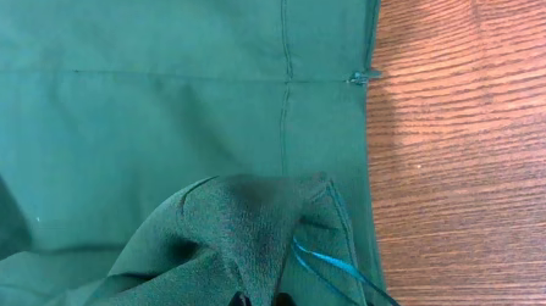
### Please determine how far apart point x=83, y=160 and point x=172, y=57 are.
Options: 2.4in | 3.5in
3.5in

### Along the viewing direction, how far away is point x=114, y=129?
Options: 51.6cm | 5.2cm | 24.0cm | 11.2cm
24.0cm

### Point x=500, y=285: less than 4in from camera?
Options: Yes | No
No

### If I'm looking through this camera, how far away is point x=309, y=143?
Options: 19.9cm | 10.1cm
19.9cm

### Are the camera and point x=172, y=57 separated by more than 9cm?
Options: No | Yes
Yes

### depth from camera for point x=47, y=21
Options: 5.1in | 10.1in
10.1in

